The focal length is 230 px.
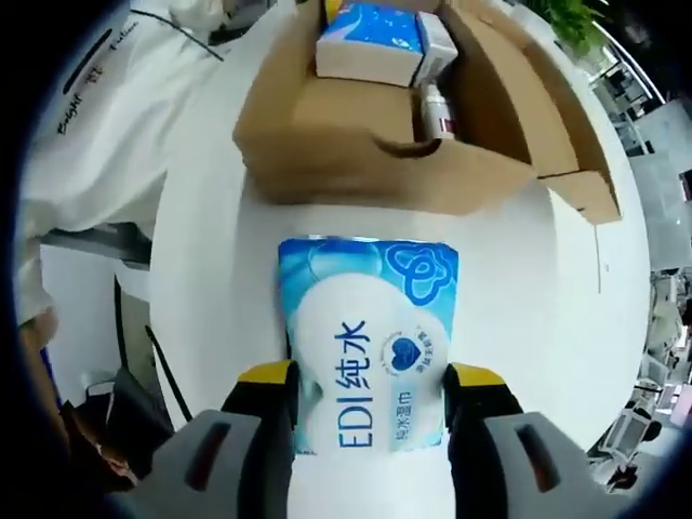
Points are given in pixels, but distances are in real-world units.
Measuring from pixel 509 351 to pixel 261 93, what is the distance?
279 millimetres

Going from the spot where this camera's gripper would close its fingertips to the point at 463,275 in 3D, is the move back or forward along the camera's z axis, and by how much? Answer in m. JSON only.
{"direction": "forward", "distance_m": 0.050}

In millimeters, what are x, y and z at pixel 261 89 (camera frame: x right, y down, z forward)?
(-54, -92, 84)

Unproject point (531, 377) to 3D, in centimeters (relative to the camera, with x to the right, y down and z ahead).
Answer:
(18.6, 12.7, 17.9)

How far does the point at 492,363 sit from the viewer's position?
17.4 cm

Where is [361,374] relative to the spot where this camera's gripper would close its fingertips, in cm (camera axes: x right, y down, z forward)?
(-1.3, -0.5, -3.2)

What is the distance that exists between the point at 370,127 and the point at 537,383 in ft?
1.069

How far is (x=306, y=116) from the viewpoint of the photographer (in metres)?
0.170

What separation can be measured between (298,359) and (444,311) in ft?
0.246

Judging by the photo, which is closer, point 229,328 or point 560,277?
point 229,328

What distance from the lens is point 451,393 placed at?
0.081m

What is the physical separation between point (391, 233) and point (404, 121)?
0.362 ft

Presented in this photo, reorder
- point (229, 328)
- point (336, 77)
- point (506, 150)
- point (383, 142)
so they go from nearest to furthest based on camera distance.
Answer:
point (383, 142) < point (506, 150) < point (229, 328) < point (336, 77)

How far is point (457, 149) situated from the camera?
0.086m

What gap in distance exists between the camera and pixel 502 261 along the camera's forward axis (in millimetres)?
183

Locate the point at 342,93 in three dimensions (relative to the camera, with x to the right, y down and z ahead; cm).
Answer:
(-2.2, -16.8, 17.7)

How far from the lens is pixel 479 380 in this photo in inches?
3.06

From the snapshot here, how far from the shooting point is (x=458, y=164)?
9.8cm

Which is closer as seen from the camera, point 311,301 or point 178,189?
point 311,301

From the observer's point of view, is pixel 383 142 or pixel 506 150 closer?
pixel 383 142

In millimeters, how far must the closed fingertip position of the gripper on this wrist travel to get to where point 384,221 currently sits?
100

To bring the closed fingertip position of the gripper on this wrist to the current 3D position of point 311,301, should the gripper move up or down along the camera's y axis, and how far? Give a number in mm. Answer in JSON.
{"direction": "up", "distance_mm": 38}

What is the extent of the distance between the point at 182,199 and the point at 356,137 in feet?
0.600

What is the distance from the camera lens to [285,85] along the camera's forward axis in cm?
12.4

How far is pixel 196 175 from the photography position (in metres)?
0.159

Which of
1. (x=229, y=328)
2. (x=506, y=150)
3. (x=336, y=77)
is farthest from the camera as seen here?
(x=336, y=77)

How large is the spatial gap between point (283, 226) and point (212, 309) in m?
0.091
